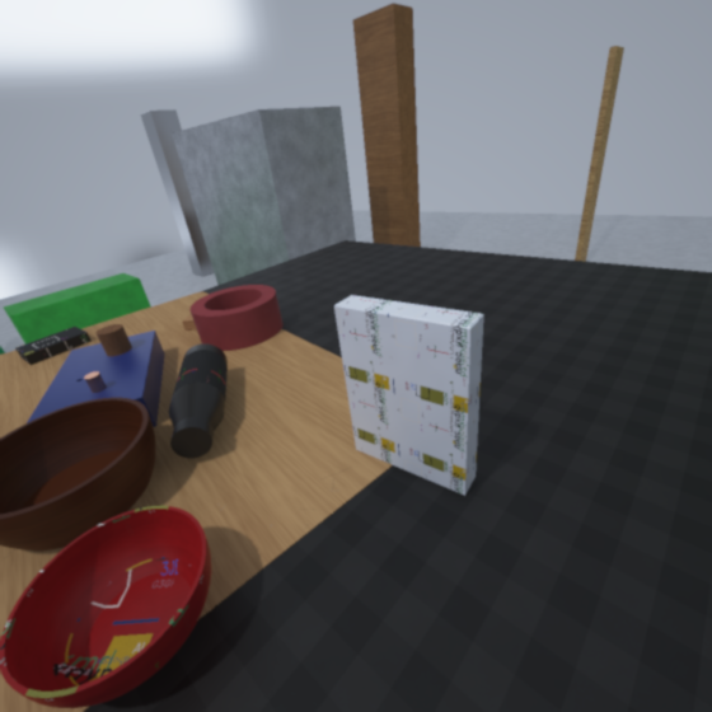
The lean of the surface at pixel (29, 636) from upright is 14°.
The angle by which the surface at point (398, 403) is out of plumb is 0°.
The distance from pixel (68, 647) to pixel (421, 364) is 23 cm.
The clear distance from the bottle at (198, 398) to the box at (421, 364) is 11 cm.
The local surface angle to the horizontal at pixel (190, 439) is 90°.
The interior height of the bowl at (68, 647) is 4 cm.
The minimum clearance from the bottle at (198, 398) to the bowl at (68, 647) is 7 cm.
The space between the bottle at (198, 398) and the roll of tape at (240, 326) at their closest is 6 cm.
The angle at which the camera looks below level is 29°.
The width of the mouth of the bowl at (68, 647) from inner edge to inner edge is 8 cm.
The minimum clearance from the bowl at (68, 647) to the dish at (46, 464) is 3 cm.
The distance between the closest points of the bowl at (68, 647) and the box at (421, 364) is 12 cm.
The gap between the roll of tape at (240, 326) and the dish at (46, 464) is 16 cm.
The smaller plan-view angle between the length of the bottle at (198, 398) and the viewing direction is 11°.
